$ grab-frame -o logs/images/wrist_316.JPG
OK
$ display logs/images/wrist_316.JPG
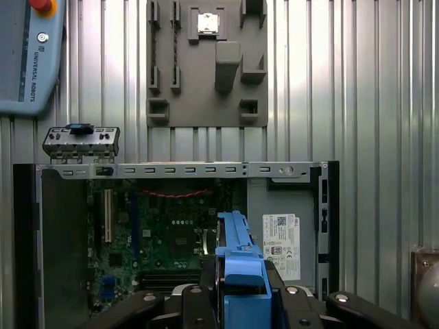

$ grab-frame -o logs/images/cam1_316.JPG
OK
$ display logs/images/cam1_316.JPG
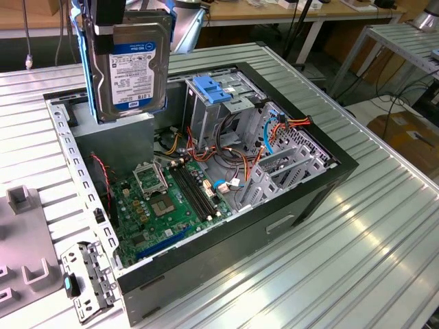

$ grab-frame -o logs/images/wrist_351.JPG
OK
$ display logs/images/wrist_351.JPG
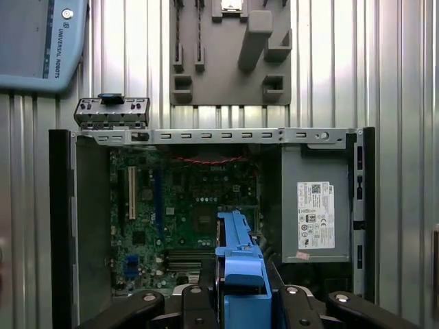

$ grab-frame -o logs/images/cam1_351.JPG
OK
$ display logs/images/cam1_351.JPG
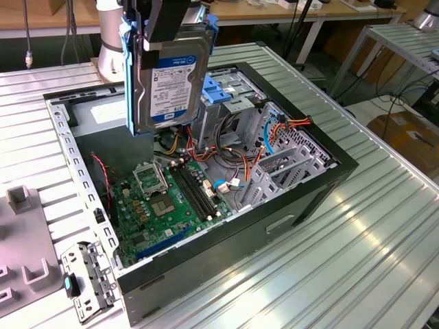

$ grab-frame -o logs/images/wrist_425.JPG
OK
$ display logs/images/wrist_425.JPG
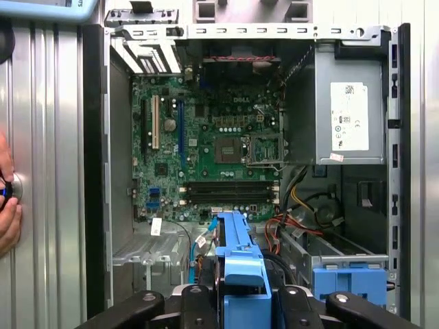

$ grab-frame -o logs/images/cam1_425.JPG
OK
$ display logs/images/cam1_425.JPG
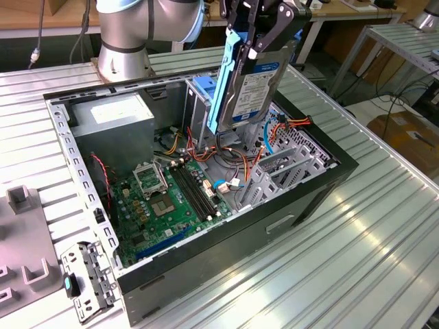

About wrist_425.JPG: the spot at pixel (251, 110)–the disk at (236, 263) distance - 349 mm
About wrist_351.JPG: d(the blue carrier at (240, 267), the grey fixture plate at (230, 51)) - 412 mm
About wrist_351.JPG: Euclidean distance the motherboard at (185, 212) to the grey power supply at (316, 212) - 220 mm
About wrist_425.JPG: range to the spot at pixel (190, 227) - 456 mm
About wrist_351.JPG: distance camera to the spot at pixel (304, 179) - 312 mm
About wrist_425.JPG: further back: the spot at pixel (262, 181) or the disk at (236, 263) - The spot at pixel (262, 181)
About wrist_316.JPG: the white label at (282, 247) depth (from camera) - 314 mm
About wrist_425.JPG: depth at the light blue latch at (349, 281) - 300 mm
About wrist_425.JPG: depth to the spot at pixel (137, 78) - 446 mm
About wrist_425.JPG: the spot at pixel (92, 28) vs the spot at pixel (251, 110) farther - The spot at pixel (251, 110)
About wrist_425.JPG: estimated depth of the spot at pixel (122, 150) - 417 mm
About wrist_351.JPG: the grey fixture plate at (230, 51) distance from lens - 456 mm
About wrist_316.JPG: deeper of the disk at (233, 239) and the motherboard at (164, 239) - The motherboard
